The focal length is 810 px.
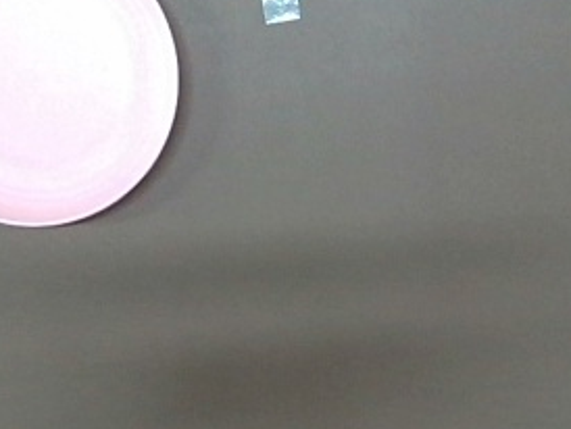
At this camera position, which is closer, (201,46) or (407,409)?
(201,46)

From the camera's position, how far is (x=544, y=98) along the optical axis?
0.556 metres

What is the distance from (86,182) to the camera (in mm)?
553

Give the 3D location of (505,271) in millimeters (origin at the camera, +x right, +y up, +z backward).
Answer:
(156, -41, -573)

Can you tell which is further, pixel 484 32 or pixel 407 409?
pixel 407 409

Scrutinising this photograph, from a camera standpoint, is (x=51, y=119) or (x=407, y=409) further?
(x=407, y=409)

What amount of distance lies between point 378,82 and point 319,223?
0.347 feet

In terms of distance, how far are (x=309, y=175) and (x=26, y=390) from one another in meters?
0.257

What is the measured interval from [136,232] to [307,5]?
19.6 centimetres

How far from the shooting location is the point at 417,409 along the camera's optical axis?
1.924 ft

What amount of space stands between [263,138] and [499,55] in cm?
17.1

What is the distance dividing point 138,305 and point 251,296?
80mm

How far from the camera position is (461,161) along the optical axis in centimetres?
56.1

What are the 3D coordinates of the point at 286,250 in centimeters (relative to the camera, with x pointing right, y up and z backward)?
(0.1, -2.6, -57.0)

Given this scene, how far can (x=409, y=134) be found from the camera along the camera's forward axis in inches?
21.99

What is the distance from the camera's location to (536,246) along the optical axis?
0.570m

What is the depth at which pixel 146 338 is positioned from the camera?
1.896ft

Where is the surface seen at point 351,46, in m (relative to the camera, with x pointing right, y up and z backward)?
(0.045, 0.114, -0.550)

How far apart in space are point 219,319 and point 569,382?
25.7 centimetres

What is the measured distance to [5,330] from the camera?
0.576m

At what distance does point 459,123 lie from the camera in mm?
558
